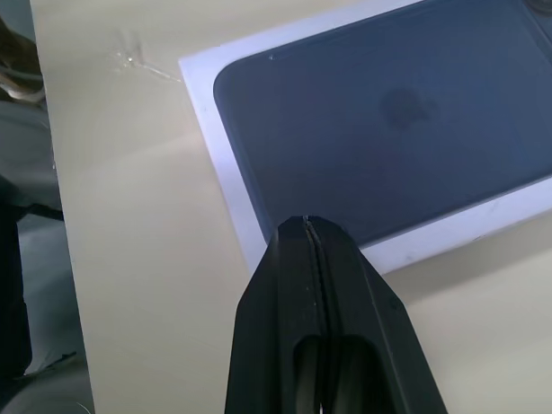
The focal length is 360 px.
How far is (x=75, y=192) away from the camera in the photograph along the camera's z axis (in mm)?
149

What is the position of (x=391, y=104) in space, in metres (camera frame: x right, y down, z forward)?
(0.037, -0.033, 0.114)

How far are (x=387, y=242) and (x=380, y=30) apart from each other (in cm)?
7.5

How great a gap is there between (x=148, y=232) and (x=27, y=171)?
24.4 centimetres

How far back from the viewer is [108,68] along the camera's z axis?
16.9 cm

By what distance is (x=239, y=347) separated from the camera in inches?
2.31

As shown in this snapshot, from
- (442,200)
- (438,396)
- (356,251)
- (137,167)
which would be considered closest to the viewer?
(438,396)

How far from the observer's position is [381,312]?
0.064 metres

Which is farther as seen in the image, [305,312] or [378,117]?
[378,117]

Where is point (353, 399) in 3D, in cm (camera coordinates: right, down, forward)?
(1.3, 3.3, 6.0)

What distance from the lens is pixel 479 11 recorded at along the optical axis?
124mm

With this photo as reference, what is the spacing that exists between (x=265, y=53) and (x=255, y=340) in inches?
3.87

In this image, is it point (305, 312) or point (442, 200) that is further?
point (442, 200)

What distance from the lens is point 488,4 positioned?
0.414 ft

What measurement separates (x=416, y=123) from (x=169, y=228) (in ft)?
0.315

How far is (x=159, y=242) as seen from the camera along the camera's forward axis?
136 millimetres

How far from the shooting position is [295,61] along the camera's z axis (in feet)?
0.392

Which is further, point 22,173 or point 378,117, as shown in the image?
point 22,173

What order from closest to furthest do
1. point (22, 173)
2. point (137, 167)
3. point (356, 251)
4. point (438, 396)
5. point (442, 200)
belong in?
point (438, 396)
point (356, 251)
point (442, 200)
point (137, 167)
point (22, 173)

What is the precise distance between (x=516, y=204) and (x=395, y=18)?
7.5 cm

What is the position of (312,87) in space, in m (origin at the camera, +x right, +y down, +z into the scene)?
(0.012, -0.039, 0.116)

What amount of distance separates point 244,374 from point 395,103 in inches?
3.70

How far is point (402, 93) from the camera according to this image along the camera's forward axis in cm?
11.5
